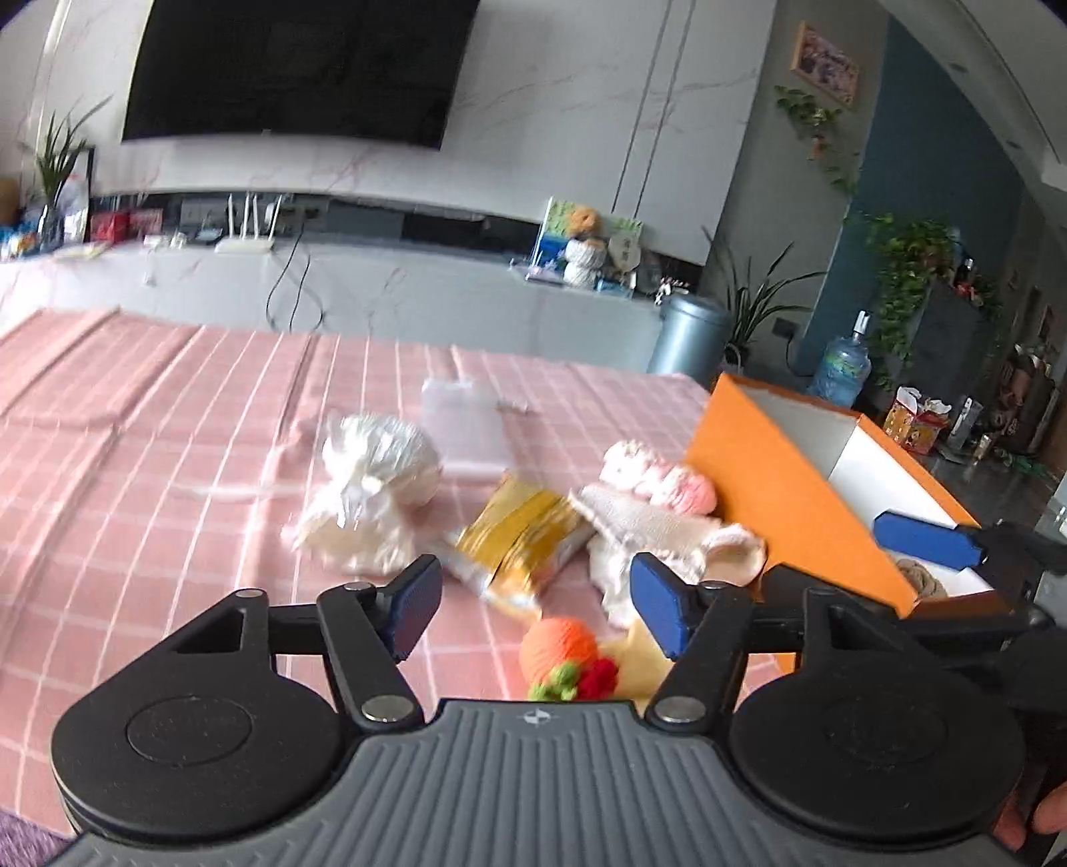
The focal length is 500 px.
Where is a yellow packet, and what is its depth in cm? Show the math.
Position in the image: (521, 541)
Edges: (484, 507), (557, 570)
Apparent size = √((557 − 484)² + (570 − 507)²) = 96 px
Real size ≈ 6.2 cm
Depth = focal length × real size / apparent size = 500 × 6.2 / 96 = 32.3 cm
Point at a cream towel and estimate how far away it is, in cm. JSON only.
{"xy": [659, 533], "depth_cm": 33.3}
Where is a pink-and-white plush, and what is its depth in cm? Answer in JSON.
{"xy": [657, 477], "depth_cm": 37.3}
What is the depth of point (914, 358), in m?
2.135
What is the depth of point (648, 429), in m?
0.570
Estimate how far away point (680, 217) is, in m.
1.799
